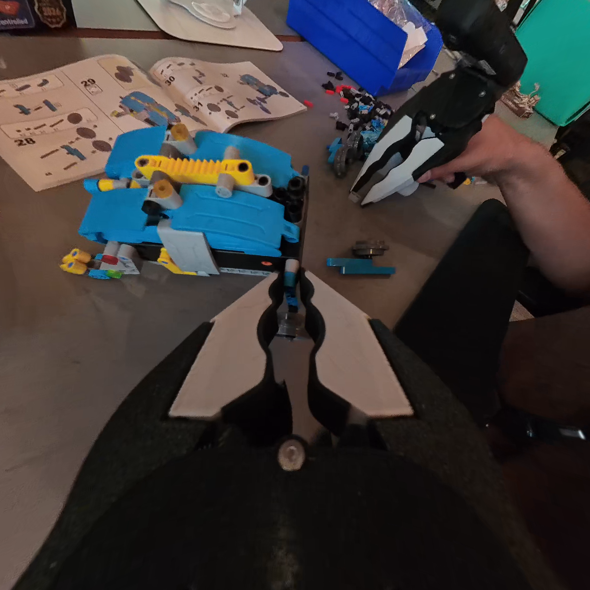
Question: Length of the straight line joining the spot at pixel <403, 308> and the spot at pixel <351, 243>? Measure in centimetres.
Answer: 9.3 cm

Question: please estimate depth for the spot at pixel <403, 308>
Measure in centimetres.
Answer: 27.0 cm

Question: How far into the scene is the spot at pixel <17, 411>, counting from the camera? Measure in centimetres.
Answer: 13.7 cm

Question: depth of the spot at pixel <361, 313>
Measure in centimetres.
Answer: 9.9 cm

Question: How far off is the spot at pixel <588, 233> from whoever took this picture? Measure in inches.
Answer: 13.4 in

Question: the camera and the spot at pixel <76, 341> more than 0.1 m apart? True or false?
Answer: True

